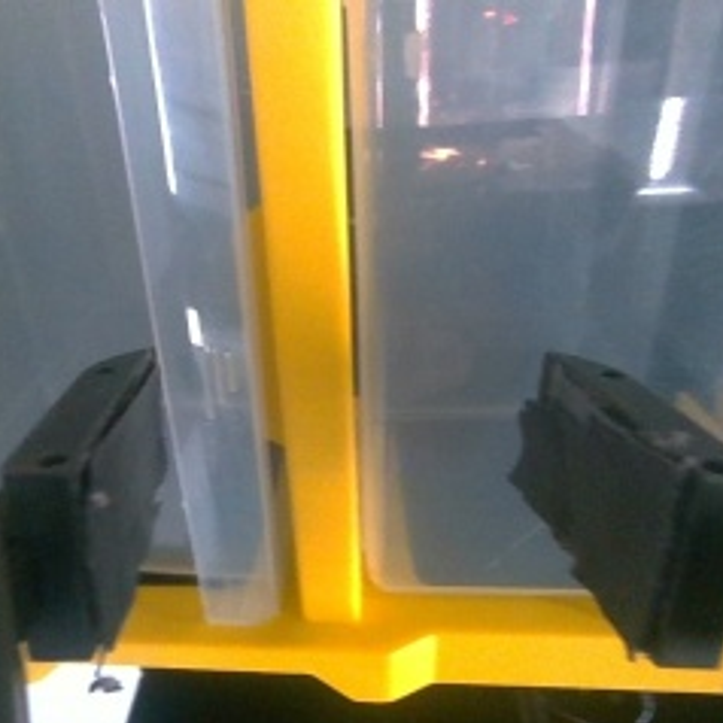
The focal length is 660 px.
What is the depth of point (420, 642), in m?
0.126
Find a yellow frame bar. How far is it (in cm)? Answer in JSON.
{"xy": [299, 305], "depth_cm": 9.9}
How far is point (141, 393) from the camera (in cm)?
9.1
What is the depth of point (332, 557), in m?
0.122
